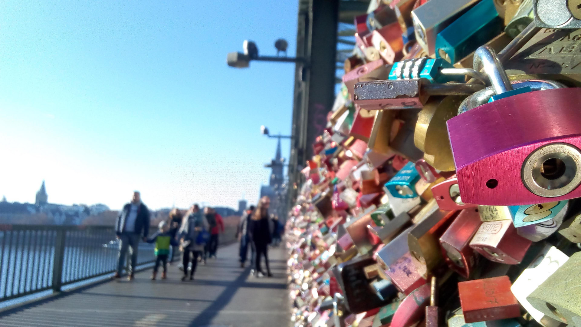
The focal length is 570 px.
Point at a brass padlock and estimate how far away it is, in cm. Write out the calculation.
Pixel: (428, 236)
Opposite edges: (420, 273), (435, 200)
Apparent size = sqrt((435 - 420)^2 + (273 - 200)^2) = 75 px
Real size: about 4.6 cm
Distance from the camera = focal length * real size / apparent size = 570 * 4.6 / 75 = 35.0 cm
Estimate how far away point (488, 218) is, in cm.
32.1
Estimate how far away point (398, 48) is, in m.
0.484
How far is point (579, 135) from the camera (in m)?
0.229
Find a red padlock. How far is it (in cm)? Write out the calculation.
Pixel: (461, 242)
Opposite edges: (456, 272), (466, 209)
Apparent size = sqrt((466 - 456)^2 + (272 - 209)^2) = 64 px
Real size: about 3.7 cm
Distance from the camera = focal length * real size / apparent size = 570 * 3.7 / 64 = 33.0 cm
